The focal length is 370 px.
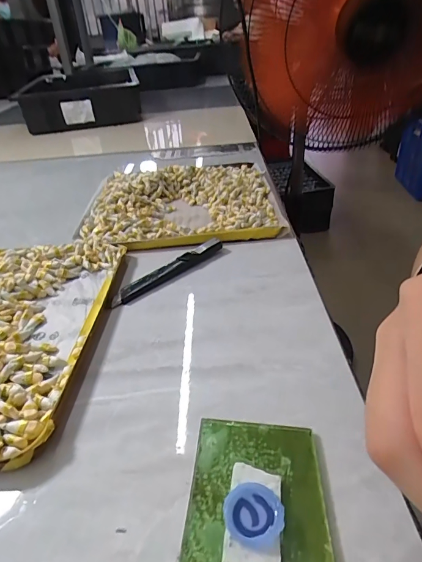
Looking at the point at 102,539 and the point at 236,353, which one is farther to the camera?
the point at 236,353

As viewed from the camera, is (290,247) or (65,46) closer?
(290,247)

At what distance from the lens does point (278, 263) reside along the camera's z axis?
14.23 inches

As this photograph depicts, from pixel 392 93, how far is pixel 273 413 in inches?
33.42

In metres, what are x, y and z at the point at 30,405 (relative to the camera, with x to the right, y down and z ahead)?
(-0.112, 0.078, 0.231)

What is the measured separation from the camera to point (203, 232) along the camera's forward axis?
0.401 metres

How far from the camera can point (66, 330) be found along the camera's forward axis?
30.2 cm

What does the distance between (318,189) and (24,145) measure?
133.5cm

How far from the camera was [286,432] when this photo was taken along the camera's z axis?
0.694 feet

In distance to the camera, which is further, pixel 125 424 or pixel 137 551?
pixel 125 424

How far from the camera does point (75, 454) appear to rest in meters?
0.216

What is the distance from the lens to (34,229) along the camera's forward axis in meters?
0.484

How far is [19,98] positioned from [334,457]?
956mm

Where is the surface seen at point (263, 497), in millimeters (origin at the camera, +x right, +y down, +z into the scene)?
(25, 104, 179)

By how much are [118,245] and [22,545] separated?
27.1 centimetres

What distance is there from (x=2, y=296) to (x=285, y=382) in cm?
25.1

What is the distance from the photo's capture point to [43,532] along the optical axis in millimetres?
181

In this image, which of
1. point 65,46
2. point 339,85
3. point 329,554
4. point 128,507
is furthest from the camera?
point 65,46

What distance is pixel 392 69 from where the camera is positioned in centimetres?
68.8

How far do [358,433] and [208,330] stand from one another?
123 mm

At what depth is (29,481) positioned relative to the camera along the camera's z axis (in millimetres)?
203

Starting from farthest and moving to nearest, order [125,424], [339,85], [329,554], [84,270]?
[339,85]
[84,270]
[125,424]
[329,554]

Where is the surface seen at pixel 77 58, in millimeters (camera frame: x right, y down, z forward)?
(-588, -978, 1641)
